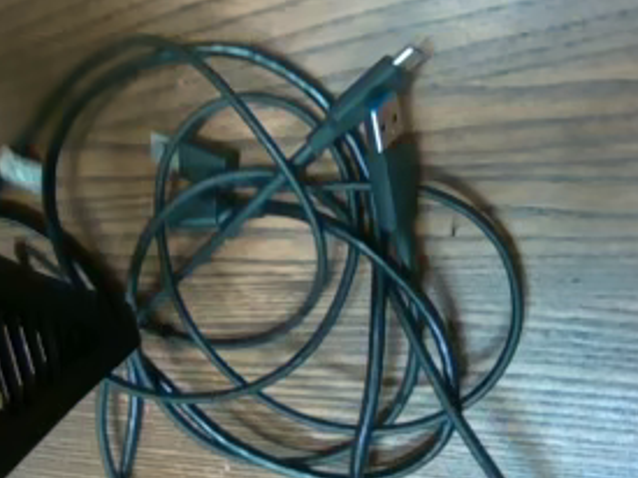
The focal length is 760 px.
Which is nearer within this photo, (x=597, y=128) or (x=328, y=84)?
(x=597, y=128)

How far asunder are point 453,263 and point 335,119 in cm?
5.7

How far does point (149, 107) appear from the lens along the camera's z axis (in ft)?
0.833

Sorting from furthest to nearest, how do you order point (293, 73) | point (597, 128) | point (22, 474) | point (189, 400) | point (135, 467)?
point (22, 474) > point (135, 467) > point (189, 400) > point (293, 73) > point (597, 128)

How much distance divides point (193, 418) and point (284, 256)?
7.8 centimetres

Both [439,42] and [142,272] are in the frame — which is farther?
[142,272]

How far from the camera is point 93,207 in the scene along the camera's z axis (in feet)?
0.902

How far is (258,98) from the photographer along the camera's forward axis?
0.238 m

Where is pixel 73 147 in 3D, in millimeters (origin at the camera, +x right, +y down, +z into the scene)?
(-90, -34, 270)

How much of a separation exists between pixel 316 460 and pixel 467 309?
82mm

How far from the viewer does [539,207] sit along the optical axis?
220 millimetres

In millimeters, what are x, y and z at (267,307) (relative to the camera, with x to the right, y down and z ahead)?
(-18, 24, 262)

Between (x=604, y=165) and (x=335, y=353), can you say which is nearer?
(x=604, y=165)

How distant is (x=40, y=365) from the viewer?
19.8cm

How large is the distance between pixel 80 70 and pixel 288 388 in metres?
0.134

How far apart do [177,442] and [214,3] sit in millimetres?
167

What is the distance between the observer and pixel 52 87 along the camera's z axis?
0.873 ft

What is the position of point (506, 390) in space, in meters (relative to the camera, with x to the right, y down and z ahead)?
(0.058, 0.048, 0.240)

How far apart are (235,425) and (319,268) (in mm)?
77

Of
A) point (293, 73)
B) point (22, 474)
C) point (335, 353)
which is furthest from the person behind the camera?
point (22, 474)

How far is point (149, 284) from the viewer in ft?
0.908

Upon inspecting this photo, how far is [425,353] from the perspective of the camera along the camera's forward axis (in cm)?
23.7

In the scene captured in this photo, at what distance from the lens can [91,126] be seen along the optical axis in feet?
0.868
